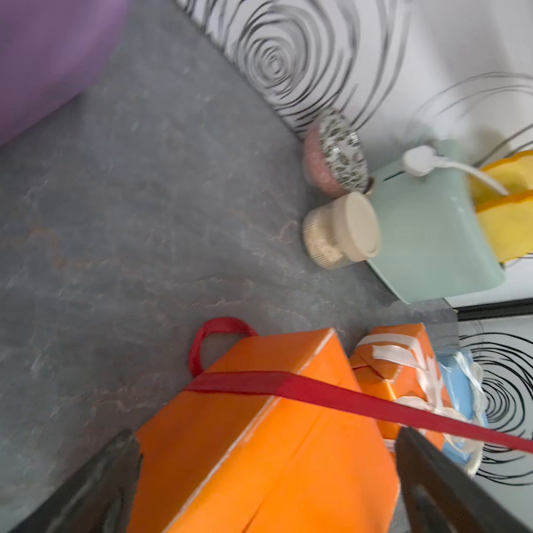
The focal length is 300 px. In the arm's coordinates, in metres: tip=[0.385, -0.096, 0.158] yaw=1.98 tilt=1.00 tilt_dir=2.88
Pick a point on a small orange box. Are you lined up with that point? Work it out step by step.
Small orange box: at (252, 463)
Where the gripper would land if lowered vertically: (106, 391)
Offset right in the image: about 0.039 m
Offset up in the image: about -0.026 m
Image right, in the arm's axes = (cos(yaw), sin(yaw)) = (cos(1.98), sin(1.98)) = (-0.398, 0.917)
Image up, in the arm's axes = (-sin(yaw), cos(yaw)) = (-0.917, -0.398)
Move = offset right * image right + offset up * image up = 0.039 * (-0.398, 0.917) + (-0.026) * (-0.917, -0.398) = (0.008, 0.046) m
New position = tip + move = (0.385, -0.096) + (0.008, 0.046) = (0.393, -0.050) m
Distance to move = sqrt(0.008^2 + 0.046^2) = 0.047 m
Lined up (within 0.02 m)? 0.047 >= 0.02, so no
